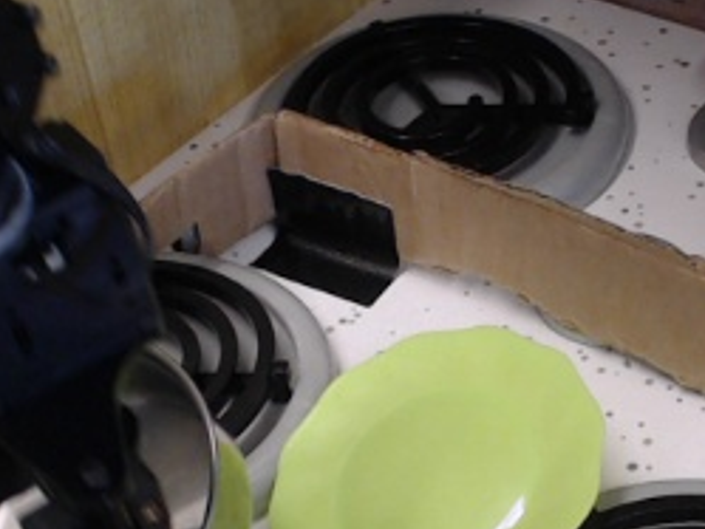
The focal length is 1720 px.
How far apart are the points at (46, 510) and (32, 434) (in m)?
0.017
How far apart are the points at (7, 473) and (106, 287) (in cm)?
9.0
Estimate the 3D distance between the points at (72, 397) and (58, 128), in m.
0.056
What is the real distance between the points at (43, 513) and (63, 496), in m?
0.016
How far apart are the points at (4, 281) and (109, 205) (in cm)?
2.6
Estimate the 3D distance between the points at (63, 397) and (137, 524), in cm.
3.2
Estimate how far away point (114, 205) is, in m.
0.355
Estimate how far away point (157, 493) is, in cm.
37.5
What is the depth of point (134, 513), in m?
0.374
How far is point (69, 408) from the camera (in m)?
0.366
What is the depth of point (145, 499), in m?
0.373
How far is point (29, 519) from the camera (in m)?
0.367
